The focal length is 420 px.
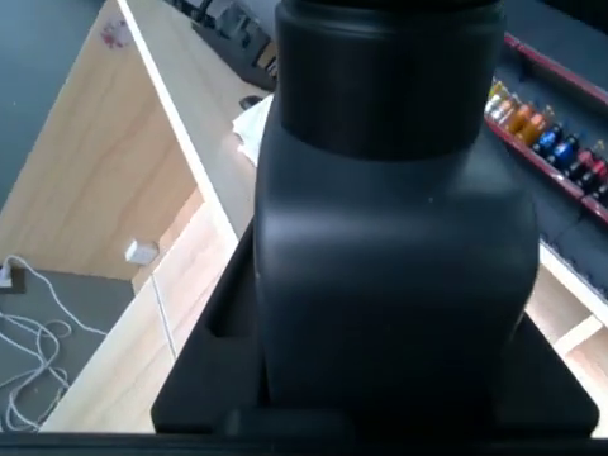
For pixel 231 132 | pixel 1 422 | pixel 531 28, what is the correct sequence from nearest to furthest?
pixel 231 132 < pixel 1 422 < pixel 531 28

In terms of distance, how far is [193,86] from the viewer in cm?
68.5

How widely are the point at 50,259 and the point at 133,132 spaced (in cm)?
58.2

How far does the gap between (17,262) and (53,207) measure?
0.886ft

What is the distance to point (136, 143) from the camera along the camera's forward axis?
4.340ft

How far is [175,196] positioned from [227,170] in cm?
105.4

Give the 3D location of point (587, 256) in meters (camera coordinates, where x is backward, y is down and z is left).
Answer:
(-1.959, 0.139, -1.381)

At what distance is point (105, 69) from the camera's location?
1161mm

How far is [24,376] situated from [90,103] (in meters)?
0.805

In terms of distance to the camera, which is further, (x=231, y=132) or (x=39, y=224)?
(x=39, y=224)

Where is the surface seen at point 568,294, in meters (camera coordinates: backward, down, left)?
(-0.630, 0.104, -0.413)

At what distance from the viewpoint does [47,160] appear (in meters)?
1.263

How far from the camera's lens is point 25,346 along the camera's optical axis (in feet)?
4.216

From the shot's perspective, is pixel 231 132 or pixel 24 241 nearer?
pixel 231 132

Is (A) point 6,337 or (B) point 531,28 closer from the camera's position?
(A) point 6,337

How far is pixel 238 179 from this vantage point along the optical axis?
523 mm

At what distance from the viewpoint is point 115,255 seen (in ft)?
5.210

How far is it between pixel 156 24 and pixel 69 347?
104.2 centimetres

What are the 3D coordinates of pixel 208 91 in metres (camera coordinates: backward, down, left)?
(-0.715, -0.233, 0.162)

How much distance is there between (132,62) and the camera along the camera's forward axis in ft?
3.821

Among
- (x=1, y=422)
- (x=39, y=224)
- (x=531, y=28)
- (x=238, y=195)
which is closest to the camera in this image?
(x=238, y=195)

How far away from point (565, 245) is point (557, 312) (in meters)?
1.663

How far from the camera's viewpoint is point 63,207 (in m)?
1.381
